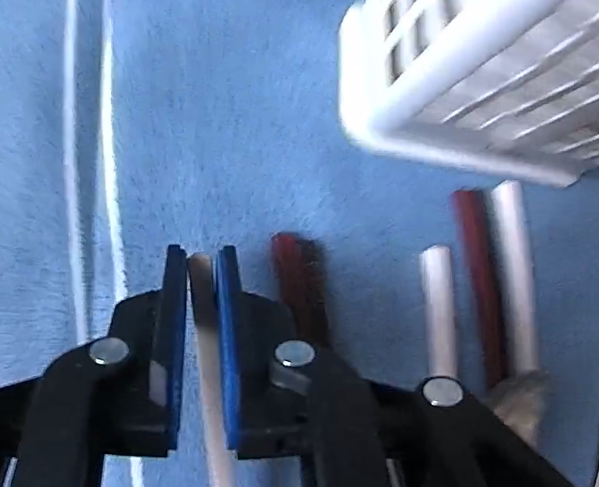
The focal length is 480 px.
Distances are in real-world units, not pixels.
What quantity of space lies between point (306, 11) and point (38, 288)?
0.144m

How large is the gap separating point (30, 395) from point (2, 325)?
7.4 cm

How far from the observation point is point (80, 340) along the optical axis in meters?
0.137

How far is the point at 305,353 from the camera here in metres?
0.086

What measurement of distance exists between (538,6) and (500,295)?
0.131 metres

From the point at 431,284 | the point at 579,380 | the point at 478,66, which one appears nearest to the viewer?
the point at 478,66

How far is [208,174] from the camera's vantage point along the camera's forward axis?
6.19 inches

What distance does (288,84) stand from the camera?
6.75 inches

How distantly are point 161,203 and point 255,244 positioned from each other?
34mm

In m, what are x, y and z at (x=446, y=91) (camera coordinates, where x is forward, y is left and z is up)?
(0.137, -0.046, 0.043)

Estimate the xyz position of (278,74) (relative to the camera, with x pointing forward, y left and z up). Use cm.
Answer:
(17.0, 0.7, 6.2)

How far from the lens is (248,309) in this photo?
9.9 centimetres

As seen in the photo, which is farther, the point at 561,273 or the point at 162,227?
the point at 561,273

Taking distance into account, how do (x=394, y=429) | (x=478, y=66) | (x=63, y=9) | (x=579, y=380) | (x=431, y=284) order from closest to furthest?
(x=394, y=429), (x=478, y=66), (x=63, y=9), (x=431, y=284), (x=579, y=380)

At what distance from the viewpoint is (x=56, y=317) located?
135 millimetres

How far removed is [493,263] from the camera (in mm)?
193

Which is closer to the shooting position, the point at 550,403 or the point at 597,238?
the point at 550,403

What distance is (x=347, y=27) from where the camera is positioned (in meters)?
0.180

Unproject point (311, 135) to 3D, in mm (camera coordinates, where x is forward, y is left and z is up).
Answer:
(172, -5, 39)

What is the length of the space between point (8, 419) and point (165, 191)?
98 millimetres

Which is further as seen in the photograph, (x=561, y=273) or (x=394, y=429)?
(x=561, y=273)

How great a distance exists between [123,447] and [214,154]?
4.30 inches

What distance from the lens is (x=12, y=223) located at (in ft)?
0.434
